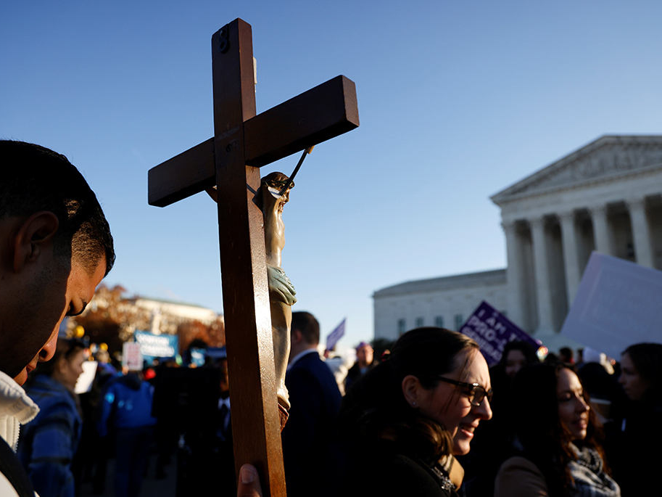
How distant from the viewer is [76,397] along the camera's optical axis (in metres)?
5.18

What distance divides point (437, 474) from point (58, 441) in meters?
3.03

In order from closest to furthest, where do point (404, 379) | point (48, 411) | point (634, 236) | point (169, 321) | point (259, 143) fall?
point (259, 143) → point (404, 379) → point (48, 411) → point (634, 236) → point (169, 321)

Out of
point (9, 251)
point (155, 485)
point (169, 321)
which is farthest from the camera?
point (169, 321)

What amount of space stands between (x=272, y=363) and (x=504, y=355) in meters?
5.02

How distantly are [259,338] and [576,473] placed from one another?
2.40 metres

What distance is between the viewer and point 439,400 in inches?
88.6

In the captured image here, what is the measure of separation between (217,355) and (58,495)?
9987mm

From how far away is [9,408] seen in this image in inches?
35.5

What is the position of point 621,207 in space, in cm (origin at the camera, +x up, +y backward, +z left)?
(315, -4115, -2249)

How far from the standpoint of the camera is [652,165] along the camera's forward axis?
1502 inches

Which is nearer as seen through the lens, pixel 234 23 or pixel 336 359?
pixel 234 23

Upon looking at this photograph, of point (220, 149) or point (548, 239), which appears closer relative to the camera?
point (220, 149)

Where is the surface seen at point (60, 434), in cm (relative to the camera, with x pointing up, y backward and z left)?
(-134, -386, 195)

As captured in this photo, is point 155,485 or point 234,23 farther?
point 155,485

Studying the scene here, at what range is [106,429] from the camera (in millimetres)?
7609

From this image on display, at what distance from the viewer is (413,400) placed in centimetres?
225

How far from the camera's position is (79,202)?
3.95ft

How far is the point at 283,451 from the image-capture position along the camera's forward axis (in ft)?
11.2

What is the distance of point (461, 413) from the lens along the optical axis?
2266mm

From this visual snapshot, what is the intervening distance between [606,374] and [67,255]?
5.95 m

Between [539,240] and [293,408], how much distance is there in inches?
1651

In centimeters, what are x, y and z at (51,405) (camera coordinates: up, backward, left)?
(-116, -394, 207)
